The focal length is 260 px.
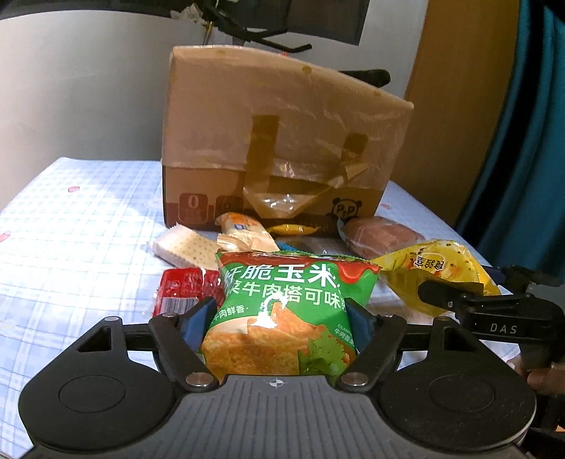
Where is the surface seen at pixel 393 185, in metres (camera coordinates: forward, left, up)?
(0.677, -0.319, 0.133)

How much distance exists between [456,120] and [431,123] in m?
0.09

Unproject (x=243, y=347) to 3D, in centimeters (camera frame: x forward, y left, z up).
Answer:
(9.5, 1.5, -4.5)

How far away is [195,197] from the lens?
296mm

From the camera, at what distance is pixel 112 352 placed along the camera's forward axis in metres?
0.06

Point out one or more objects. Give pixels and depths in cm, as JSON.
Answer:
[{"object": "red packet", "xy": [181, 290], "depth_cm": 22.4}, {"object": "cracker pack", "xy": [183, 246], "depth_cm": 26.4}, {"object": "green corn-chip bag", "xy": [287, 307], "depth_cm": 11.0}, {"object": "checked tabletop", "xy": [81, 229], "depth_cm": 27.0}, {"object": "taped cardboard box", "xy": [278, 141], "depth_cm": 27.3}]

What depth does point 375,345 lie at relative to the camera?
0.07 m

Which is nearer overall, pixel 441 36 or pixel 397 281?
pixel 397 281

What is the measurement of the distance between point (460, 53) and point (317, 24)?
3.507 ft

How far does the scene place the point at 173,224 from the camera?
0.31 m

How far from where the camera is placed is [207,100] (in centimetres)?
23.4

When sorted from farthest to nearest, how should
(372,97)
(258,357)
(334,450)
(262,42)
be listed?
(262,42), (372,97), (258,357), (334,450)

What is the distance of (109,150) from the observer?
1.03 m

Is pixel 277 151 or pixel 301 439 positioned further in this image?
pixel 277 151

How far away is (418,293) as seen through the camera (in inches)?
8.03

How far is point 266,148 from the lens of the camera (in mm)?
274

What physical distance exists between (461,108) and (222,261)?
80.8 cm

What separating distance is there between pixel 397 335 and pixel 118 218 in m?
0.35
